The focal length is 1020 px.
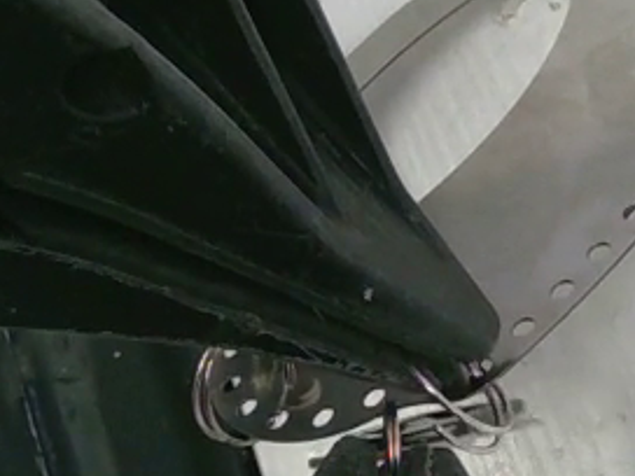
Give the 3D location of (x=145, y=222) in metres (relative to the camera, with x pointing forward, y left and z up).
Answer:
(0.115, 0.019, 0.001)

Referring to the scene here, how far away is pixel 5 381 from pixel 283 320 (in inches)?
8.09

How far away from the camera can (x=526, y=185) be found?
0.177 meters

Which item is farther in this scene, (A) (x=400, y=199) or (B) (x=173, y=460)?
(B) (x=173, y=460)

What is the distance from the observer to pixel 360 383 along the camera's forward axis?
0.169 meters

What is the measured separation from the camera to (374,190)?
0.154 meters

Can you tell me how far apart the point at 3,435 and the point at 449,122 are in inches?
6.44

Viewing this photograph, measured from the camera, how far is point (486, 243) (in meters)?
0.173

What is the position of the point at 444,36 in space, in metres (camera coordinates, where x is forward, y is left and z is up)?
(0.275, -0.035, 0.053)

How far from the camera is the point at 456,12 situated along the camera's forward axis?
275 millimetres

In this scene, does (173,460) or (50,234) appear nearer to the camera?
(50,234)

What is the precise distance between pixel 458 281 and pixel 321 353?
0.026 metres

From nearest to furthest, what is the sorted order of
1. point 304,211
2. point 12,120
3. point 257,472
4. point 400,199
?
point 12,120, point 304,211, point 400,199, point 257,472

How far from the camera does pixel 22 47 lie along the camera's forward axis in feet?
0.304

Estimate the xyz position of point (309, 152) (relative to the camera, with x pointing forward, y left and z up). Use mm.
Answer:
(136, 1, 11)

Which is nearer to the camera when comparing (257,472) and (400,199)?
(400,199)

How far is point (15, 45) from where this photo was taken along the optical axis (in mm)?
92

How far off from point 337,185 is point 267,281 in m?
0.022

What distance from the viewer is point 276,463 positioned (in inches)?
10.99

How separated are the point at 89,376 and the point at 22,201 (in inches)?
7.88

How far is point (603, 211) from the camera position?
0.170m

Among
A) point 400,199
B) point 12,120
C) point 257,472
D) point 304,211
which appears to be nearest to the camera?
point 12,120
